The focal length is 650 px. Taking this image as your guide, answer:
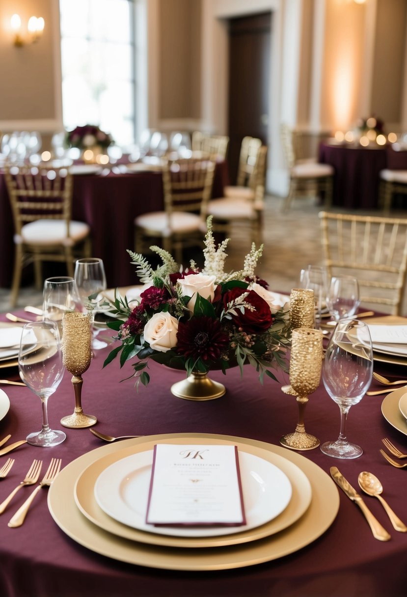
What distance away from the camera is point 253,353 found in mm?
1101

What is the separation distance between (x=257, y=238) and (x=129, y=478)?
479 cm

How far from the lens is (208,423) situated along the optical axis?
113 centimetres

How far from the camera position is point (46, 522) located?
0.84 m

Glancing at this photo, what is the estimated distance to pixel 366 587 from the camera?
77 centimetres

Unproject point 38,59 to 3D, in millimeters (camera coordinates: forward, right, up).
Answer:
(7516, -1918, 2782)

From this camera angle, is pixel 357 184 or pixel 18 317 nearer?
pixel 18 317

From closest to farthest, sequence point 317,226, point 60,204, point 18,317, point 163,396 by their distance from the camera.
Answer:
point 163,396
point 18,317
point 60,204
point 317,226

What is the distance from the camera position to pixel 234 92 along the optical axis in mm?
9914

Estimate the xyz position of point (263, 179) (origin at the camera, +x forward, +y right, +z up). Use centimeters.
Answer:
(979, 91, 180)

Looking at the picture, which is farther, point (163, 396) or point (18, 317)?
point (18, 317)

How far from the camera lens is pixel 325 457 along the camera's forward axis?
101cm

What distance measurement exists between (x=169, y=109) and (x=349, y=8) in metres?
2.88

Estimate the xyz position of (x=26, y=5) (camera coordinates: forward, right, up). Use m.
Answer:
(7.28, -2.00, 3.30)

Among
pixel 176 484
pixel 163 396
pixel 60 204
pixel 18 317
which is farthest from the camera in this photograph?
pixel 60 204

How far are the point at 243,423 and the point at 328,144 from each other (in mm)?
7612

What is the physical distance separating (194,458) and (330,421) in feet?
1.05

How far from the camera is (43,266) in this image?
192 inches

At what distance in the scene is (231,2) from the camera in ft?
30.1

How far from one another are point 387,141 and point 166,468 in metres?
8.06

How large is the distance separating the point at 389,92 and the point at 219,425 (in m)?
10.1

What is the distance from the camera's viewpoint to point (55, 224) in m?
4.34

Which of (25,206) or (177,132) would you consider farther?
(177,132)
